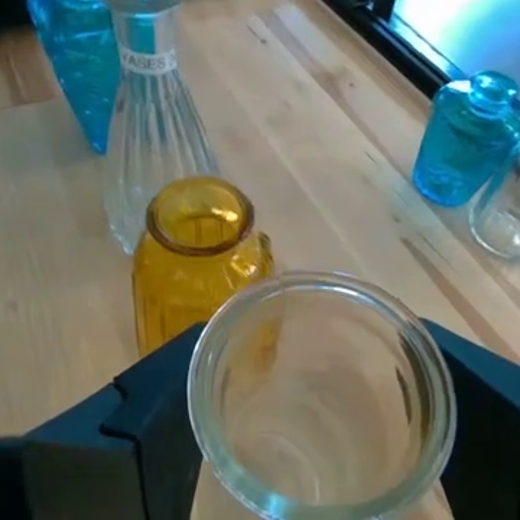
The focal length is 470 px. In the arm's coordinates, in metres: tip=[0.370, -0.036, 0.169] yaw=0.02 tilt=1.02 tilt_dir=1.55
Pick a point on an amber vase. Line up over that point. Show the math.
Amber vase: at (202, 254)
Going straight down, the gripper lands at: (268, 500)
Error right in the picture ~ -0.030 m
Error up in the picture ~ 0.044 m
Picture right, in the arm's axes = (cos(yaw), sin(yaw)) = (cos(0.02), sin(0.02)) = (1.000, 0.020)
Picture up, in the arm's axes = (-sin(yaw), cos(yaw)) = (-0.020, 1.000)
Move = error right * picture right + error up * picture up = -0.030 * (1.000, 0.020) + 0.044 * (-0.020, 1.000) = (-0.031, 0.043) m
Goal = tip + move = (0.370, -0.036) + (-0.031, 0.043) = (0.339, 0.007) m
Distance to move = sqrt((-0.031)**2 + 0.043**2) = 0.053 m
Lined up already (within 0.02 m)? 0.053 >= 0.02, so no
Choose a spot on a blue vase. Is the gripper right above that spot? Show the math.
Blue vase: at (478, 123)
Going straight down, the gripper lands at: (268, 500)
Error right in the picture ~ 0.146 m
Error up in the picture ~ 0.229 m
Picture right, in the arm's axes = (cos(yaw), sin(yaw)) = (cos(0.02), sin(0.02)) = (1.000, 0.020)
Picture up, in the arm's axes = (-sin(yaw), cos(yaw)) = (-0.020, 1.000)
Move = error right * picture right + error up * picture up = 0.146 * (1.000, 0.020) + 0.229 * (-0.020, 1.000) = (0.141, 0.232) m
Goal = tip + move = (0.370, -0.036) + (0.141, 0.232) = (0.511, 0.196) m
Distance to move = sqrt(0.141**2 + 0.232**2) = 0.271 m
Lined up (within 0.02 m)? 0.271 >= 0.02, so no
